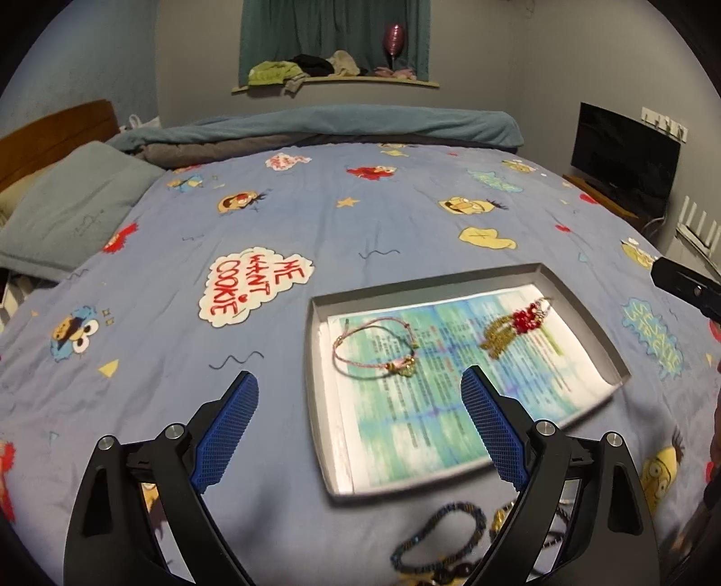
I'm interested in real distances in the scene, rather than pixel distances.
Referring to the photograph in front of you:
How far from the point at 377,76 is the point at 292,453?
2.578 metres

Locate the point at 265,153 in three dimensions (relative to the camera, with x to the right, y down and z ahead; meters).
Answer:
(-0.343, -0.520, 0.861)

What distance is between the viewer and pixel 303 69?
5.055ft

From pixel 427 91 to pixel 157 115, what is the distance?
7.083 feet

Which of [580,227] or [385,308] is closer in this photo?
[385,308]

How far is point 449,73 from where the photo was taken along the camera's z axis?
1616 mm

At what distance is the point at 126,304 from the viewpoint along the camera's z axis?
0.969ft

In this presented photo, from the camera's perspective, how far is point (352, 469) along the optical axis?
17.6 cm

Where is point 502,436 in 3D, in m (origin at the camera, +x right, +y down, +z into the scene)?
(0.045, 0.044, 0.072)

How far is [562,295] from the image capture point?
0.271m

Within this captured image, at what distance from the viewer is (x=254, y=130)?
2.790ft

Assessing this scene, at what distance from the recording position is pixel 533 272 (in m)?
0.307

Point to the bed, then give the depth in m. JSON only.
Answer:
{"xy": [157, 279], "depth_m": 0.338}

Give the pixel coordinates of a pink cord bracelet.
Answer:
(371, 349)

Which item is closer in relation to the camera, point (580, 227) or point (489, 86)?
point (580, 227)

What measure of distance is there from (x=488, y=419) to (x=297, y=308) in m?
0.254

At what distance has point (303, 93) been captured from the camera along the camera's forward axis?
1.627 metres

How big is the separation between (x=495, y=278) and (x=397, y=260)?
133mm

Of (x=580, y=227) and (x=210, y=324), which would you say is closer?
(x=210, y=324)

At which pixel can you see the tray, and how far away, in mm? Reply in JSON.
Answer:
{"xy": [581, 311], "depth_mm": 242}
